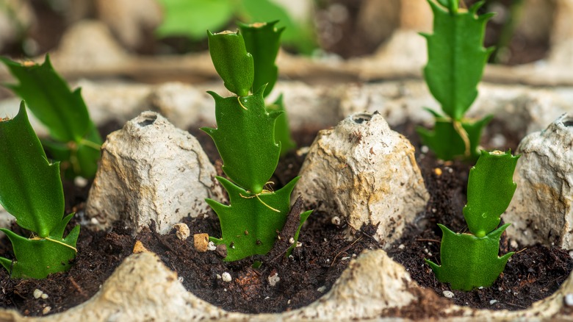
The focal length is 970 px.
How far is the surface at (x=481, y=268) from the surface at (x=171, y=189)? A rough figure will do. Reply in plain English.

The distance is about 3 inches.

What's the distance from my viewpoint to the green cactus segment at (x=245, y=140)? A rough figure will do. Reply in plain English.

Maybe 9 inches.

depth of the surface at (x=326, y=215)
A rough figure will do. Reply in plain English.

About 10 inches from the camera.

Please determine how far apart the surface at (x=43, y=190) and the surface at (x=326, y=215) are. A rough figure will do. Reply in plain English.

Best guess: 3 inches.

